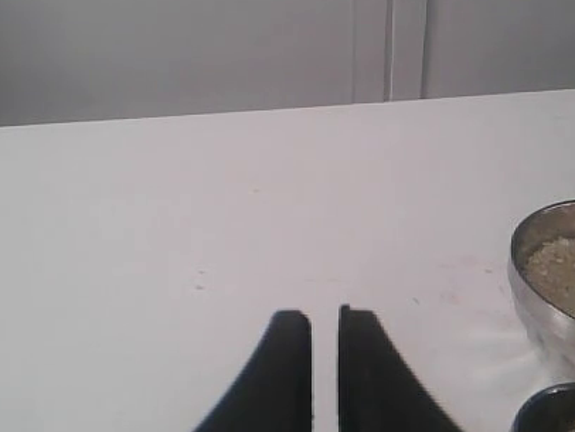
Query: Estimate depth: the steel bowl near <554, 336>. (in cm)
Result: Roughly 37.8 centimeters.
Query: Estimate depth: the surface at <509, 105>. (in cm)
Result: Roughly 73.6 centimeters.
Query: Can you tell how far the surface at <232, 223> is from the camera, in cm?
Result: Roughly 55.1 centimeters.
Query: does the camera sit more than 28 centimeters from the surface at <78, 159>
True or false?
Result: True.
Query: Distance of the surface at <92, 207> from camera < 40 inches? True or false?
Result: True.
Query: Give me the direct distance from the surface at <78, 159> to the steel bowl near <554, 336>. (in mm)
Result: Roughly 455 millimeters.
